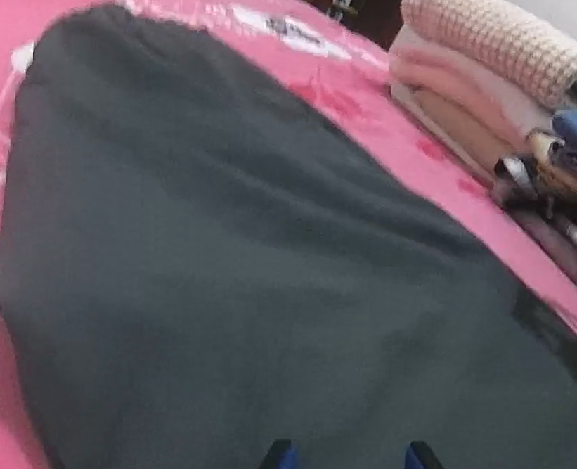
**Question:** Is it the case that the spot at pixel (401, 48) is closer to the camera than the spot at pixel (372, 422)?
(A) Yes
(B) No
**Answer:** B

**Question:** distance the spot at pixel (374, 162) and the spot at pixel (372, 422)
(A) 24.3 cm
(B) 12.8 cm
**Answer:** A

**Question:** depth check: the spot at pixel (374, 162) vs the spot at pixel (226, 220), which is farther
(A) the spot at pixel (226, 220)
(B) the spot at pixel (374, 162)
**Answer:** B

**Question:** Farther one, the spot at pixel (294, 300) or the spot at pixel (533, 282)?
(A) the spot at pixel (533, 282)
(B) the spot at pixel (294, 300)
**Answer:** A

